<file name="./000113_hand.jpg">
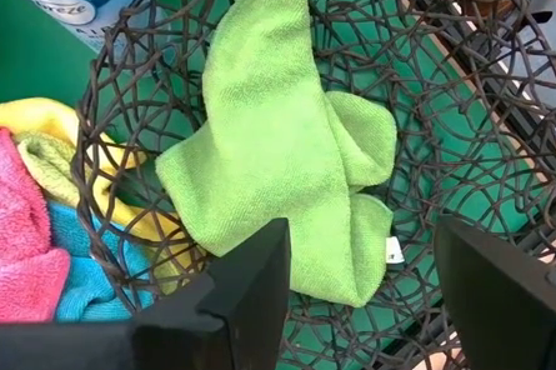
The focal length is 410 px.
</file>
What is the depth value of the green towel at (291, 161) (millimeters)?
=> 258 mm
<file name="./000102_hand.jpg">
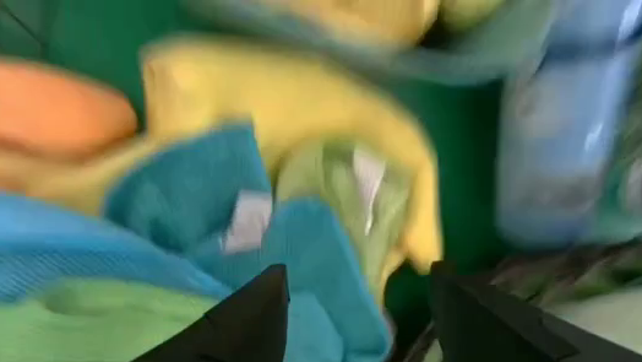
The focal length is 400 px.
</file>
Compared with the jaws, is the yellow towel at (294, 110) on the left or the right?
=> left
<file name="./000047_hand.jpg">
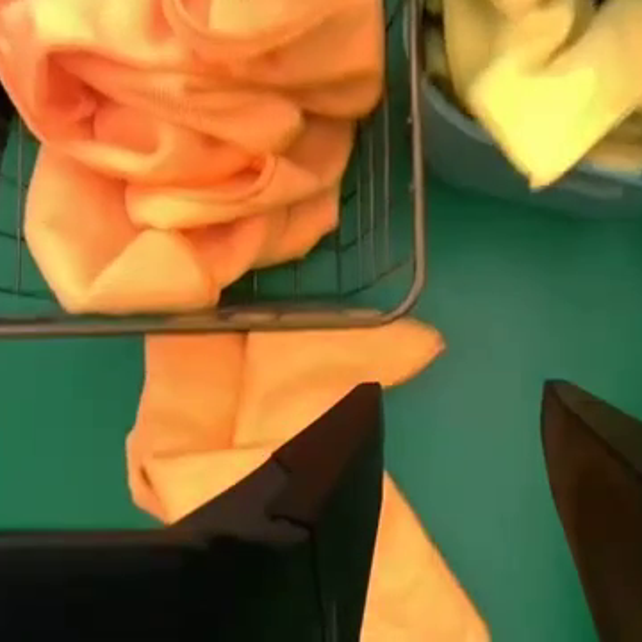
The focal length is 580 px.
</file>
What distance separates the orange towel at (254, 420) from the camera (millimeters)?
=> 315 mm
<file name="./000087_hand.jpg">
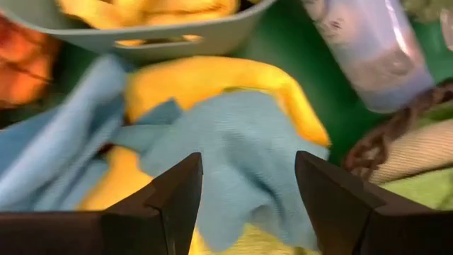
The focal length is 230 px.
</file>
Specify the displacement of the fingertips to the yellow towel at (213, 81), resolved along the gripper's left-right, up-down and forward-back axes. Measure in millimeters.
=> 22 mm to the left, 20 mm up, 119 mm forward
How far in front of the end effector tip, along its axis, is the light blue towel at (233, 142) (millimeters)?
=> 38 mm
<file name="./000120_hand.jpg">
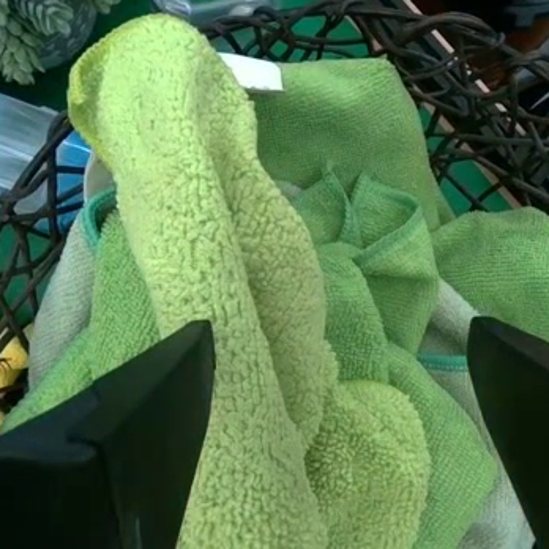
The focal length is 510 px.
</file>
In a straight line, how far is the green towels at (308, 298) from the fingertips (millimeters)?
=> 36 mm
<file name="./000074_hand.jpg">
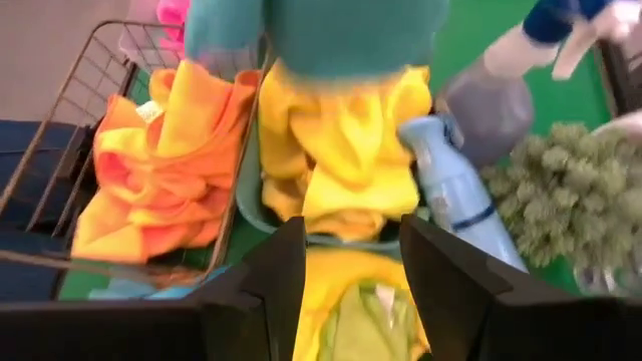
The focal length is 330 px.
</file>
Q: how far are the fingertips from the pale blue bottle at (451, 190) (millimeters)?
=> 251 mm
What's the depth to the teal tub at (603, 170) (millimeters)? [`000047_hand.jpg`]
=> 271 mm
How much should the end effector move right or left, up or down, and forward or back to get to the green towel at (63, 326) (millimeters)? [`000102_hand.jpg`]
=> 103 mm to the left, 30 mm down, 24 mm forward
